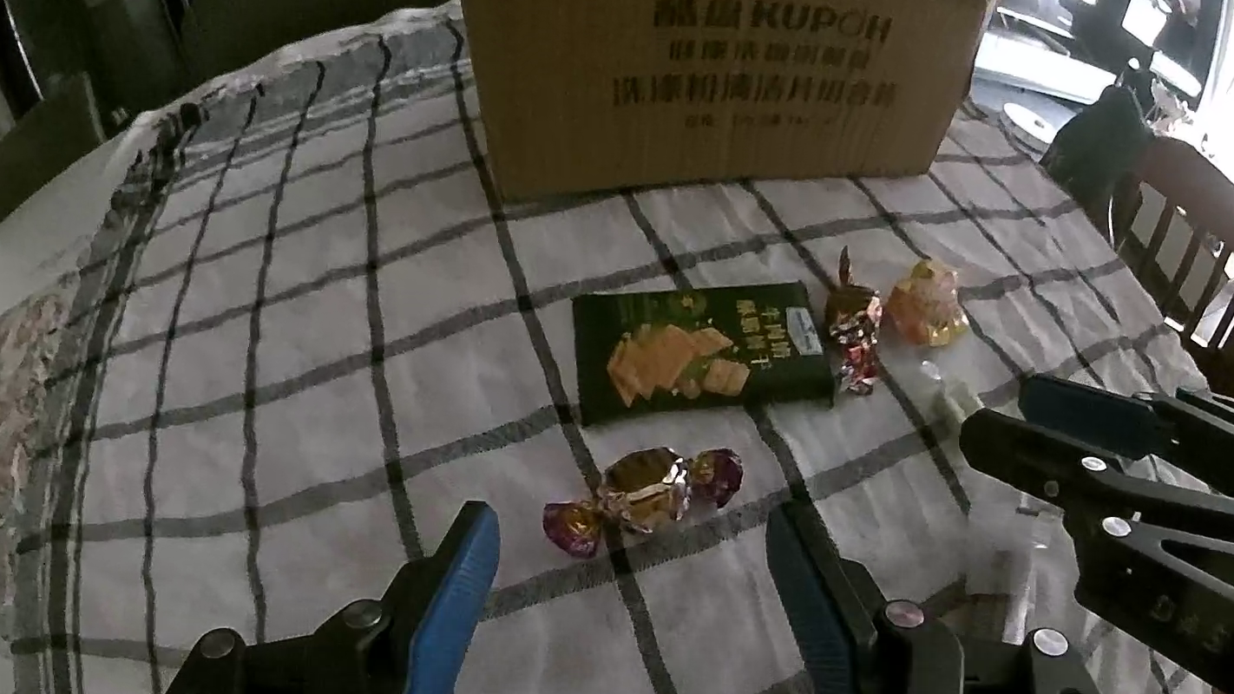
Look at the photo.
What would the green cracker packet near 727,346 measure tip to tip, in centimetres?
Approx. 8.4 centimetres
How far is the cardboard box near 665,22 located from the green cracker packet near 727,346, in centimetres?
Approx. 12.0 centimetres
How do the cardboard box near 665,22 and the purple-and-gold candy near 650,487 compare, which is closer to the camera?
The purple-and-gold candy
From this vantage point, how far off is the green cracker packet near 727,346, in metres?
Approx. 0.173 metres
